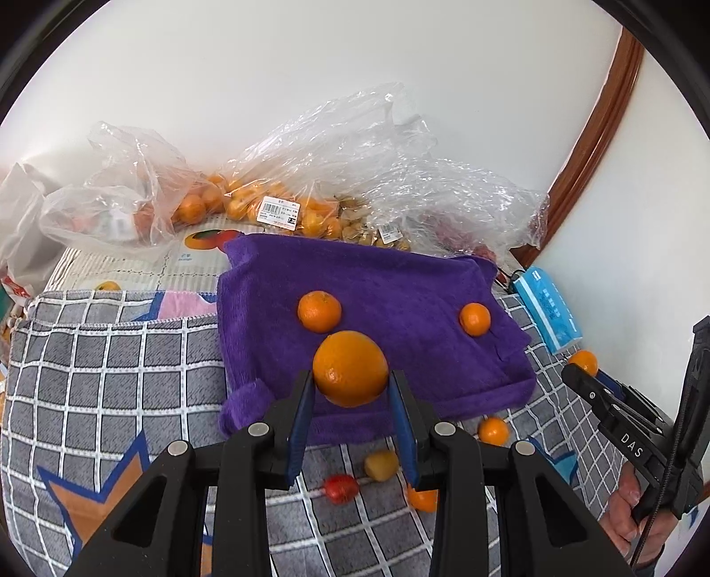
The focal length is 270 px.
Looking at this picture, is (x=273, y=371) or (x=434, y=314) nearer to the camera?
(x=273, y=371)

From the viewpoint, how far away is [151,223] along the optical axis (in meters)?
0.241

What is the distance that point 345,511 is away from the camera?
0.165m

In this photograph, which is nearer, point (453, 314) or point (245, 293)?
point (245, 293)

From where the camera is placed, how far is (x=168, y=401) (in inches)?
6.82

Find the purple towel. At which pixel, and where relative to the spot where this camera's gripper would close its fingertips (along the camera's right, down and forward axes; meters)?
(400, 284), offset (0.067, -0.066, 0.220)

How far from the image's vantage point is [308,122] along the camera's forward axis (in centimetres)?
27.7

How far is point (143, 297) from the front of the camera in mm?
220

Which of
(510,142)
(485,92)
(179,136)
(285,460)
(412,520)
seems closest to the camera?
(285,460)

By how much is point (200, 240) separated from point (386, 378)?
28.9cm

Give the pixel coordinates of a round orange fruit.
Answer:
(349, 375)

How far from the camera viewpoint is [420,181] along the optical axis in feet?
1.125

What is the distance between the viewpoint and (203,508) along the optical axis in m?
0.054

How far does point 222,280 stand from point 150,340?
0.293 feet

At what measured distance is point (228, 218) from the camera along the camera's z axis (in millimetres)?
341

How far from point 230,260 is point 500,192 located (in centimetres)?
31.6

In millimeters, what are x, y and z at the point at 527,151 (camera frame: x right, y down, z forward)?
(384, -337, 420)

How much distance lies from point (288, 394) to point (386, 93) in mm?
333

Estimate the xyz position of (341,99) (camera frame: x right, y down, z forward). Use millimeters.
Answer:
(-9, -249, 255)
